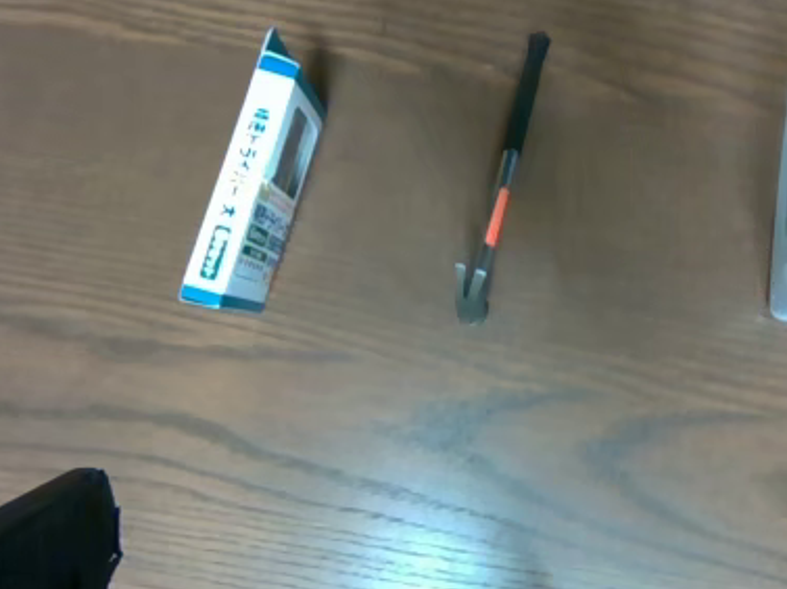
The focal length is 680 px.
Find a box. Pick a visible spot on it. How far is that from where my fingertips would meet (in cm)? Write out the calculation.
Where the fingertips would meet: pixel (484, 500), depth ≈ 9.5 cm
Box: pixel (280, 124), depth ≈ 34.9 cm
Ahead = object depth - fingertip depth = 34.9 - 9.5 = 25.4 cm
Right of the fingertips ≈ -10.7 cm
Down from the fingertips ≈ -10.4 cm
Total distance = sqrt(ahead^2 + right^2 + down^2) = sqrt(25.4^2 + (-10.7)^2 + (-10.4)^2) = 29.5 cm
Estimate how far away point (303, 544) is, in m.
0.39
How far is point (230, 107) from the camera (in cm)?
43.0
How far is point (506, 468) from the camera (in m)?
0.39
